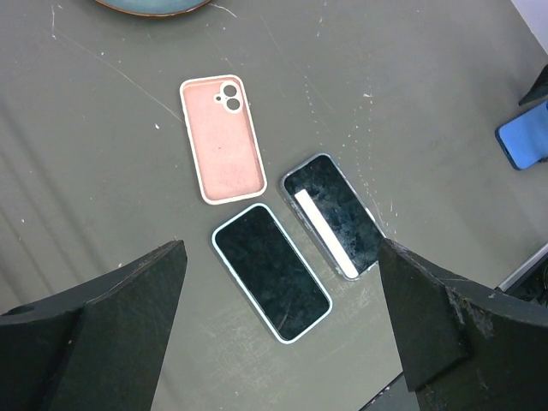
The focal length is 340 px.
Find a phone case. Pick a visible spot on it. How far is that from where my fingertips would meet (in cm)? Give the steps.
Where the fingertips would meet: pixel (280, 249), depth ~ 14.9 cm
Phone case: pixel (258, 205), depth ~ 38.4 cm
Ahead = object depth - fingertip depth = 38.4 - 14.9 = 23.5 cm
Right of the fingertips ~ -2.4 cm
Down from the fingertips ~ -2.0 cm
Distance = sqrt(ahead**2 + right**2 + down**2) = sqrt(23.5**2 + (-2.4)**2 + (-2.0)**2) = 23.7 cm
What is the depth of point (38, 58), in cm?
37.1
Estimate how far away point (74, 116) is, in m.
0.37
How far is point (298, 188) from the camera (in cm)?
39.9
